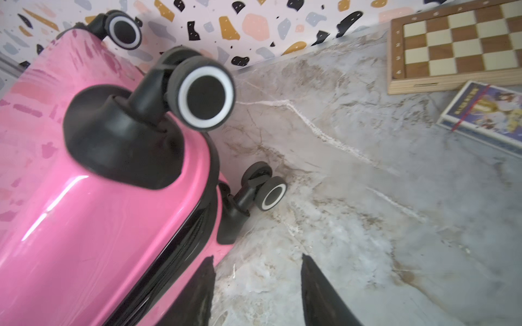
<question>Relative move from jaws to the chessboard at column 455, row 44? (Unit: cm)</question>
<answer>Right: 26.3cm, then up: 10.9cm, then forward: 22.3cm</answer>
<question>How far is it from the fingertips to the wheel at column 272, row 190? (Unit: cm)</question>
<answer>16.1cm</answer>
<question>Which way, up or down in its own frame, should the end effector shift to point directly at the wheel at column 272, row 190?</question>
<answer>Down</answer>
